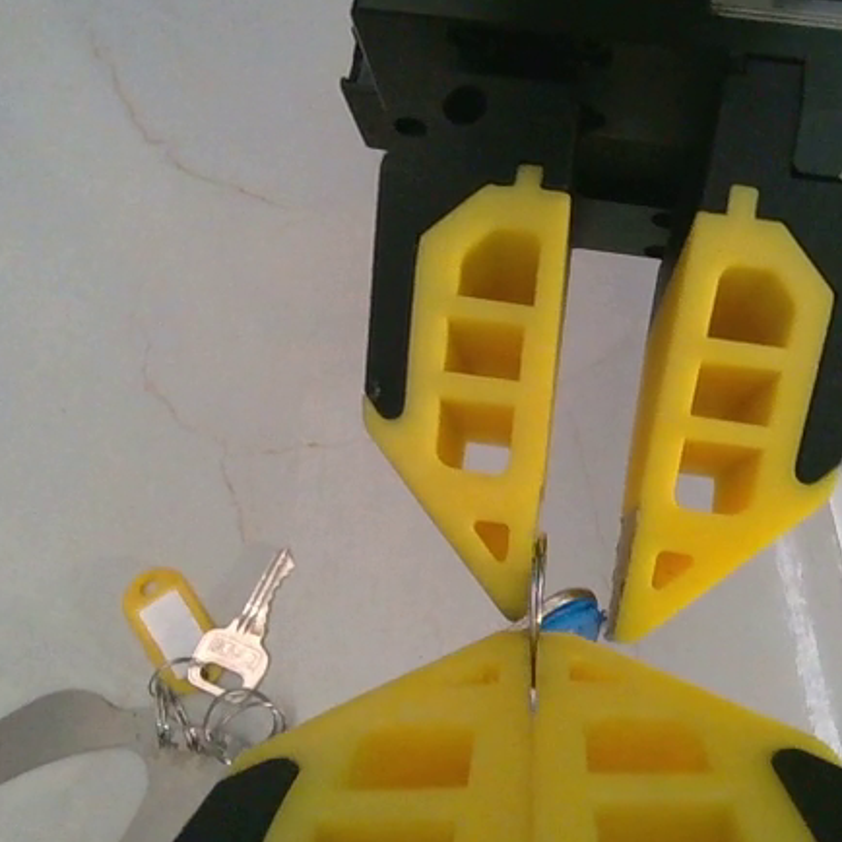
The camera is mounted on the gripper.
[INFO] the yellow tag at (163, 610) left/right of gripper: left
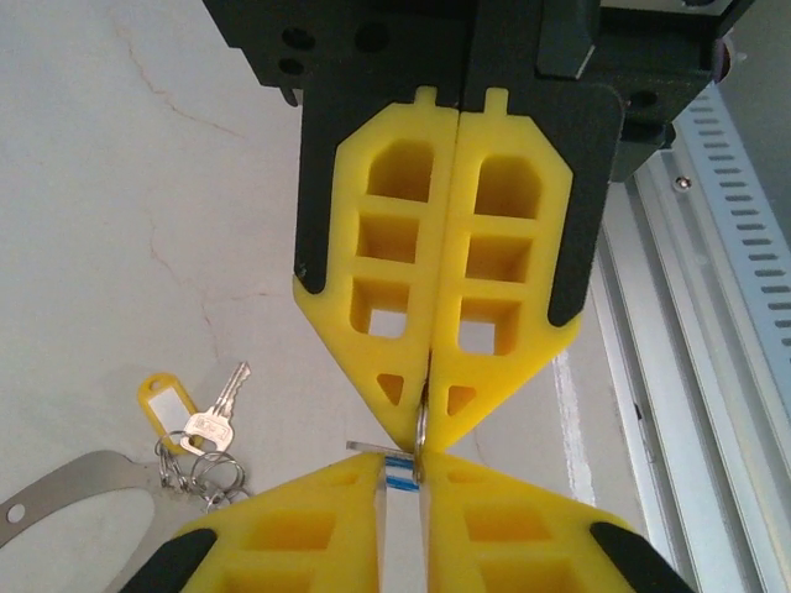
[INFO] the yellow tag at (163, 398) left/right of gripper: left
